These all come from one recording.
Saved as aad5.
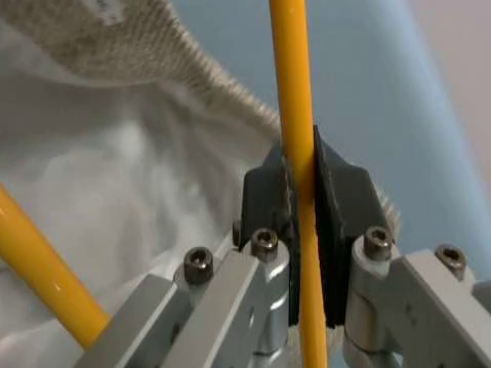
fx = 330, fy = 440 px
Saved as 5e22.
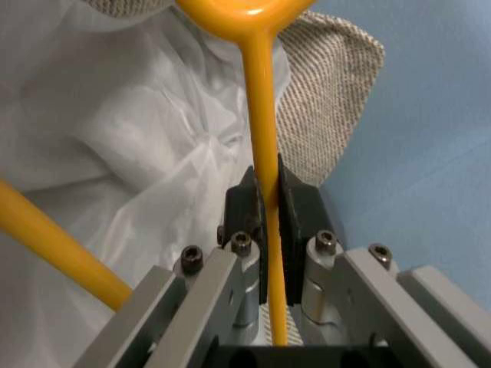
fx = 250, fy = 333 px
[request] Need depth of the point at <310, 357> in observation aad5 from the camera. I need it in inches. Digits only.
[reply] 5.4
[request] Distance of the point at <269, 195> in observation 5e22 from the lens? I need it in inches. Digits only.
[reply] 4.8
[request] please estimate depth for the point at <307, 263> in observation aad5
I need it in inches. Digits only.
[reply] 5.0
